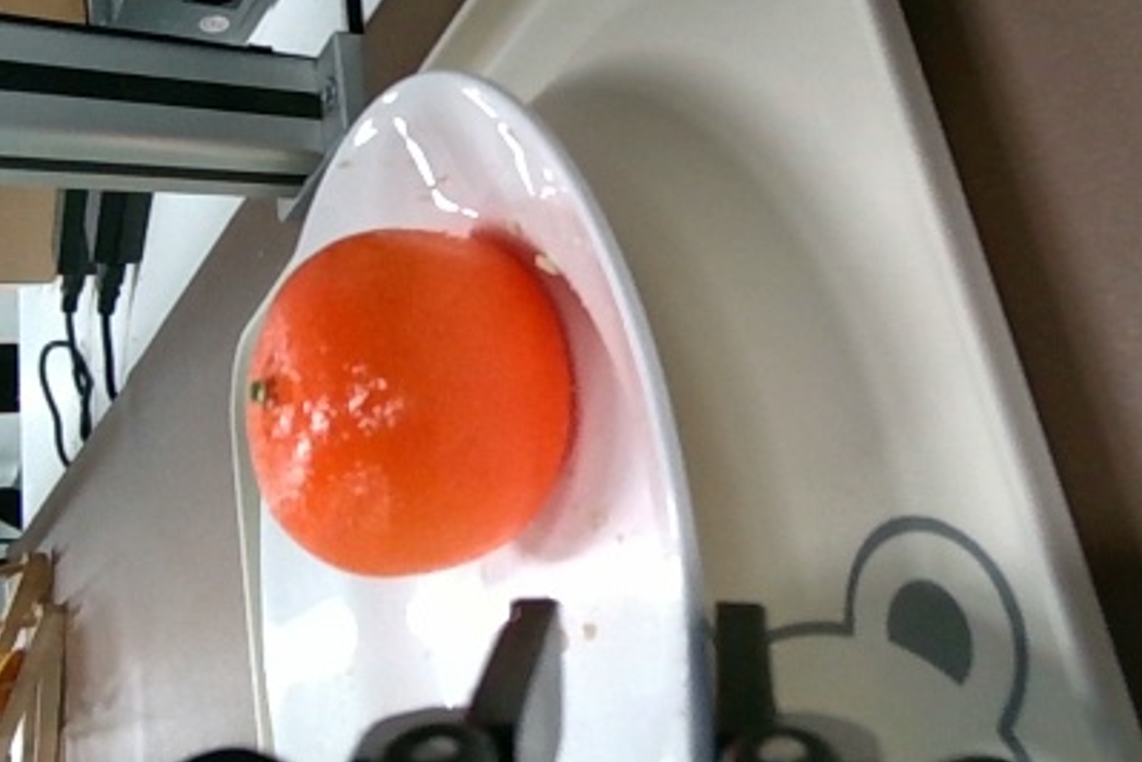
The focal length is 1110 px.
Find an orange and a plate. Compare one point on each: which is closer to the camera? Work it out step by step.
Orange: at (407, 399), depth ≈ 20.9 cm
Plate: at (356, 651), depth ≈ 31.6 cm
Depths: 20.9 < 31.6
Answer: orange
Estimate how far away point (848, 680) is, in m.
0.184
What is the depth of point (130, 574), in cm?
70.1
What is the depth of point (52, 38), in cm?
34.2
